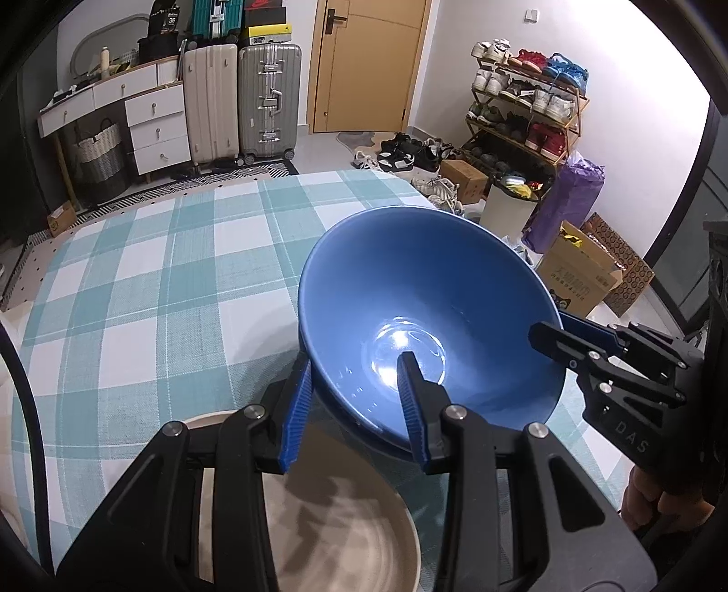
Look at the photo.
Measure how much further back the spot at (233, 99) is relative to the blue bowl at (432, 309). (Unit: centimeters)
107.6 cm behind.
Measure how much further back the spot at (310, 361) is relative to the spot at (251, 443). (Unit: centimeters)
5.6 cm behind.
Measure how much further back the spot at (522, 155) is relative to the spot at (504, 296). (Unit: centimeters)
131.0 cm behind.
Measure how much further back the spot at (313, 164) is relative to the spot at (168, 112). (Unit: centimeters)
67.3 cm behind.
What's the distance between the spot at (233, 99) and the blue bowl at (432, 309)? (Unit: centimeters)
Around 180.0 cm.
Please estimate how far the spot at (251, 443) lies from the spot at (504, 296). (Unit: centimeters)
Approximately 22.6 cm.
